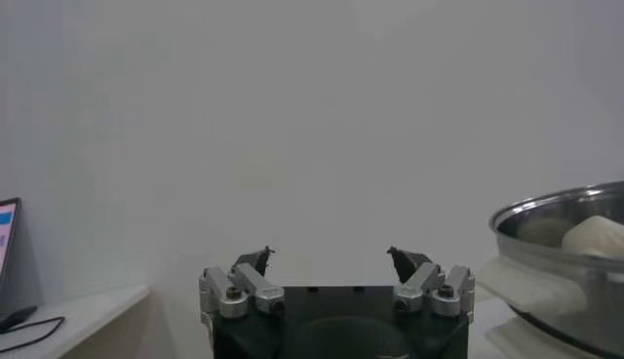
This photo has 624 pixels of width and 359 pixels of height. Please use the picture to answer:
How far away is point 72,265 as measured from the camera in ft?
2.24

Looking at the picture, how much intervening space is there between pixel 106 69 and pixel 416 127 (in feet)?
1.99

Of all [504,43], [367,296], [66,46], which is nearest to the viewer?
[367,296]

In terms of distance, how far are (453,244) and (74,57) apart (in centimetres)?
82.2

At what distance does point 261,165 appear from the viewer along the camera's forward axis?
24.46 inches

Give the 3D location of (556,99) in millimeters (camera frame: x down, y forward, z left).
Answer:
(-144, 566, -433)

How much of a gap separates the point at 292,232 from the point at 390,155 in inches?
9.44

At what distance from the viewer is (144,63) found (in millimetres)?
612

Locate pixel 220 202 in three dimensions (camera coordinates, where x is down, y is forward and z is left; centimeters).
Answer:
(4.3, 63.8, 18.4)

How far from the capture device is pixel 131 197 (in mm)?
651

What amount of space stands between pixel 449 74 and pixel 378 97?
132 mm

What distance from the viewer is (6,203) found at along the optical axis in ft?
2.20

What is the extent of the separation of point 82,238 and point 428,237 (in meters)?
0.71

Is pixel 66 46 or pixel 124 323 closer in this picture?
pixel 66 46

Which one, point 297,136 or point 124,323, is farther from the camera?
point 124,323

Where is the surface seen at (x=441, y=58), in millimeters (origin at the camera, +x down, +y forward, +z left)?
(-219, 571, -228)

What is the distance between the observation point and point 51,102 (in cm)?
63.7

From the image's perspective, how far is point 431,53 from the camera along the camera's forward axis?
571 millimetres

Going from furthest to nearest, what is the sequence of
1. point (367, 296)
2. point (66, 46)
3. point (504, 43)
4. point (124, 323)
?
1. point (124, 323)
2. point (66, 46)
3. point (504, 43)
4. point (367, 296)

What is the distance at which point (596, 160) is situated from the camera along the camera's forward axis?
57.5 cm

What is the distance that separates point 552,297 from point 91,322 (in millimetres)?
678

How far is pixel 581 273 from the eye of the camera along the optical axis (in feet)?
0.74

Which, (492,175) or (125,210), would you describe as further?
(125,210)
